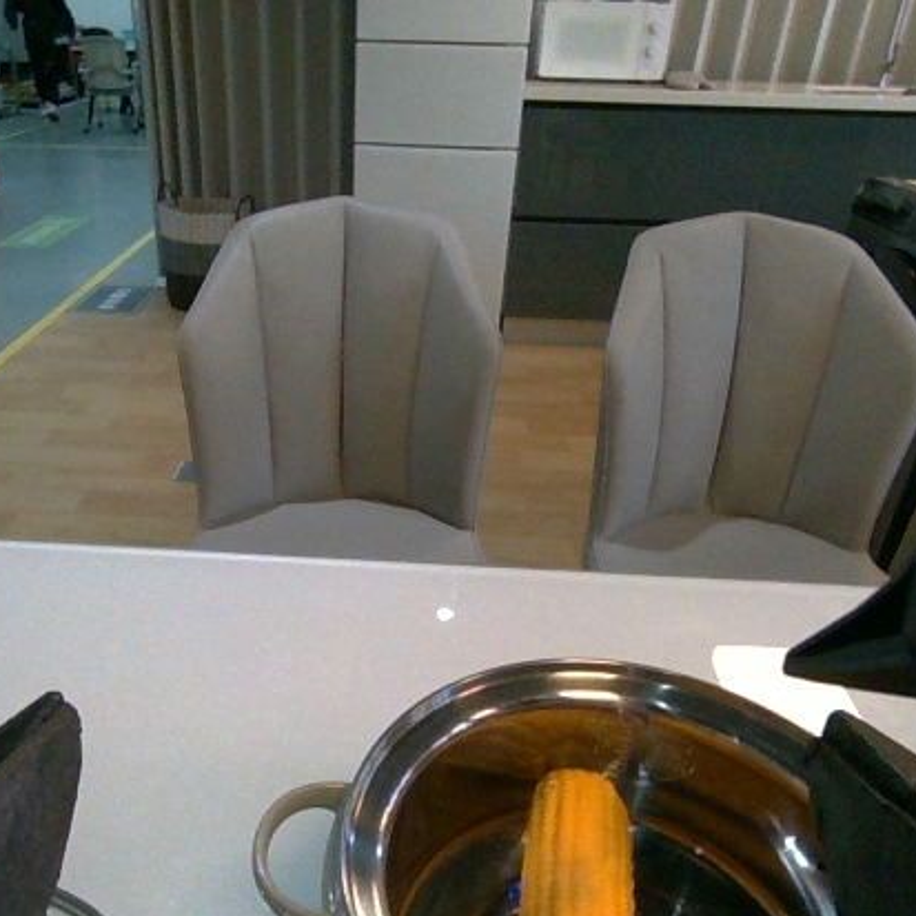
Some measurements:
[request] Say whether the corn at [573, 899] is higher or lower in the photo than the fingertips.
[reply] The corn at [573, 899] is lower in the photo.
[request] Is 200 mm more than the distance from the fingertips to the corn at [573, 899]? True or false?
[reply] false
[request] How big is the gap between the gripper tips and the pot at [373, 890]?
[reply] Around 0.268 m, I'd say.
